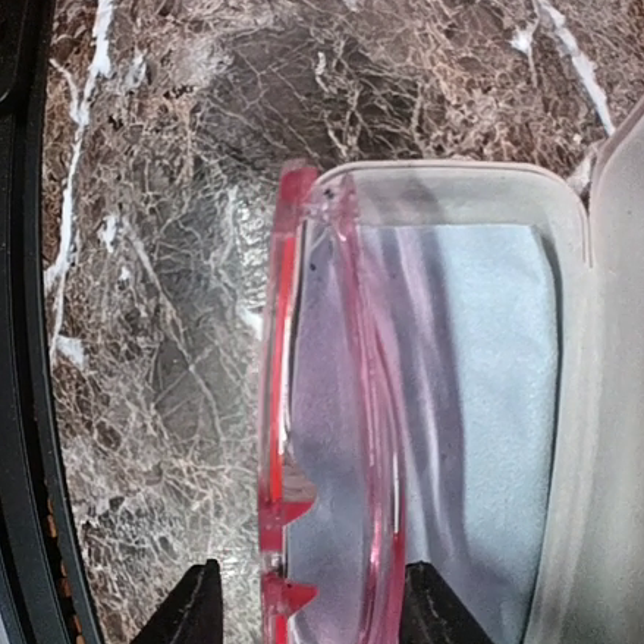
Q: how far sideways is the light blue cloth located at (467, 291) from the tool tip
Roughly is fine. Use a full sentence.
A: The left-right offset of the light blue cloth located at (467, 291) with respect to the end effector is 4 centimeters right.
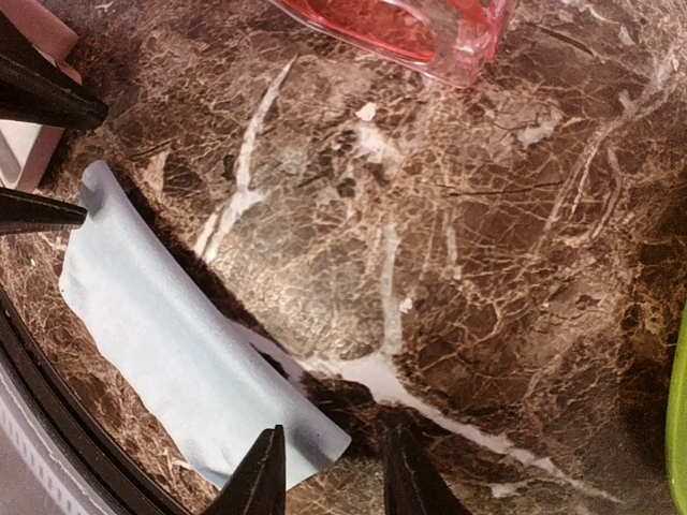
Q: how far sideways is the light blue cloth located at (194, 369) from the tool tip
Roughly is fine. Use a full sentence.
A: The left-right offset of the light blue cloth located at (194, 369) with respect to the end effector is 5 centimeters left.
